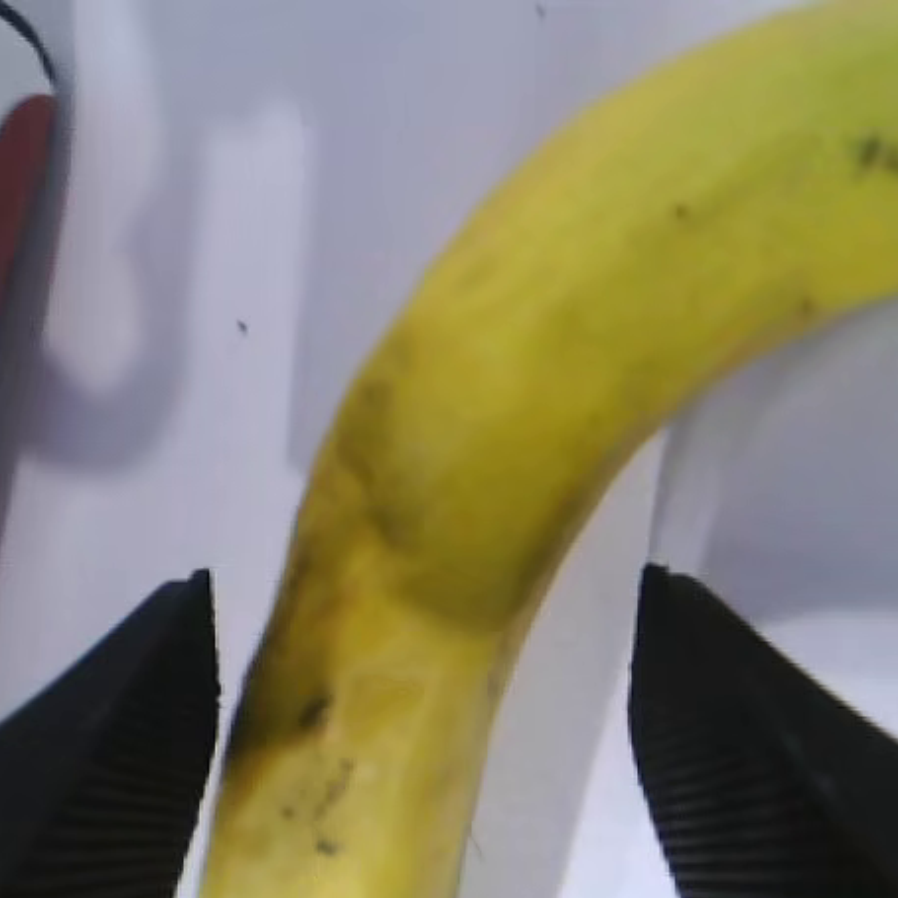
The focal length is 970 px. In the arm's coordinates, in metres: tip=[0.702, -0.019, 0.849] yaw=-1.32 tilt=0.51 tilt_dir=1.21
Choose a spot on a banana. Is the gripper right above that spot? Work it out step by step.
Banana: pixel (843, 156)
Where the gripper would land: (419, 640)
Gap right in the image ≈ 0.045 m
Gap up in the image ≈ 0.055 m
Image right, in the arm's axes = (cos(yaw), sin(yaw)) = (cos(-1.32), sin(-1.32)) = (0.248, -0.969)
Image up, in the arm's axes = (-sin(yaw), cos(yaw)) = (0.969, 0.248)
Move = gap right · image right + gap up · image up = 0.045 · (0.248, -0.969) + 0.055 · (0.969, 0.248) = (0.064, -0.030) m
Target = tip + move = (0.702, -0.019) + (0.064, -0.030) = (0.766, -0.049) m
Length of the move = √(0.064² + (-0.030)²) = 0.071 m
Lined up (within 0.02 m)? 0.071 ≥ 0.02, so no
